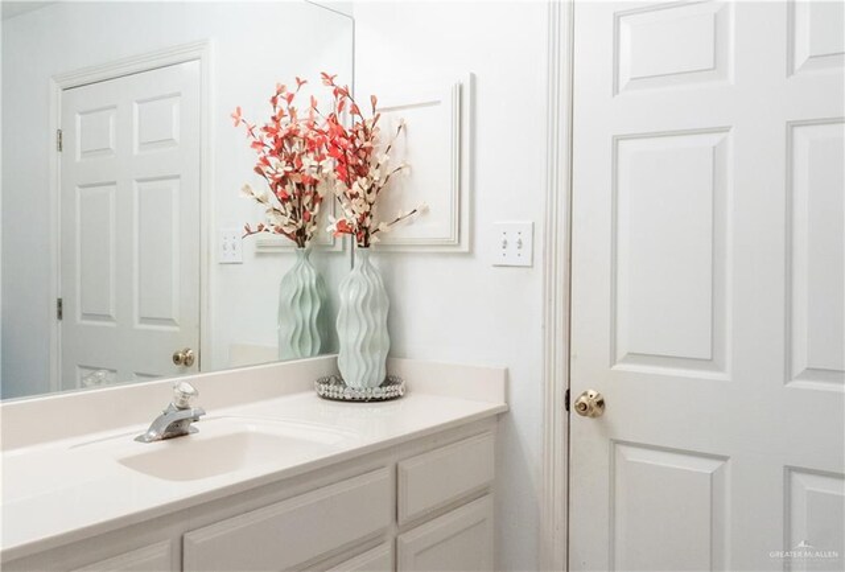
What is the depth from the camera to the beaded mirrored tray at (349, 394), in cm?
185.7
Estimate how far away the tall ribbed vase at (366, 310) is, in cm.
189.1
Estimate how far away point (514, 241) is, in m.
1.804
